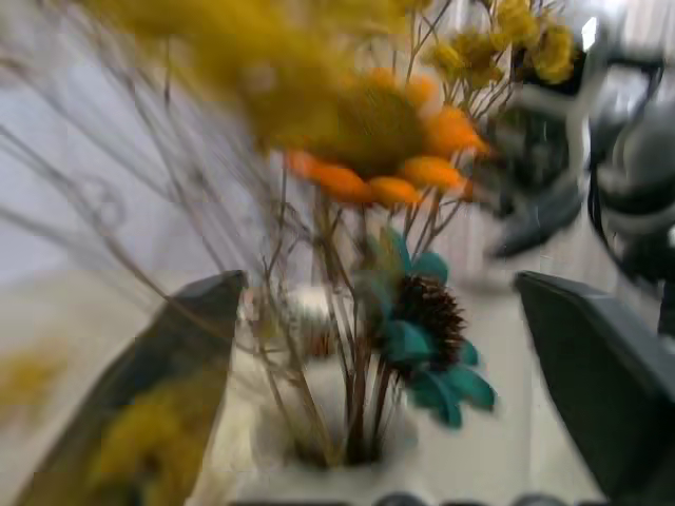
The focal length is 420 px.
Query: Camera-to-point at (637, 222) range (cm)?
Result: It's 32.3 cm away.
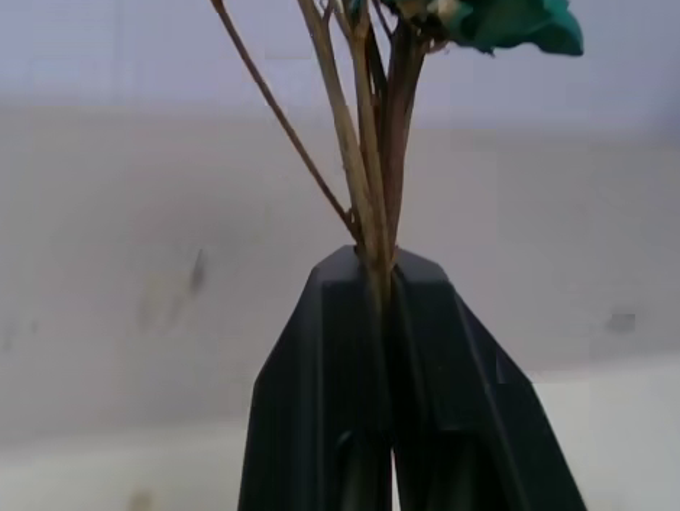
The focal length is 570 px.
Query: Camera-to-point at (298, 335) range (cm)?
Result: It's 7.4 cm away.
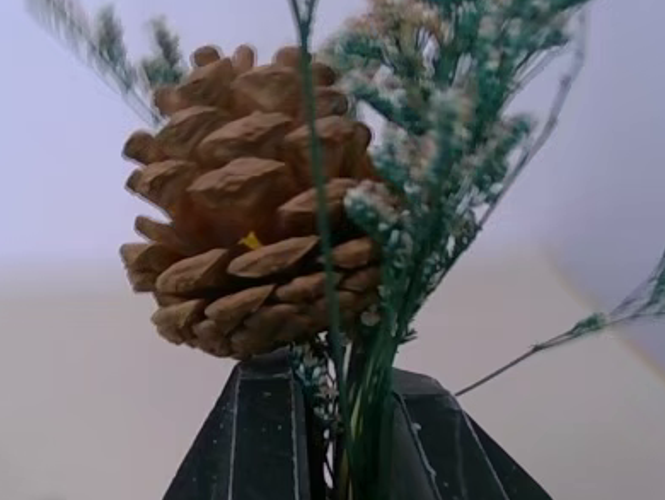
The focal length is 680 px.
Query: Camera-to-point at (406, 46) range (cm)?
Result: It's 8.5 cm away.
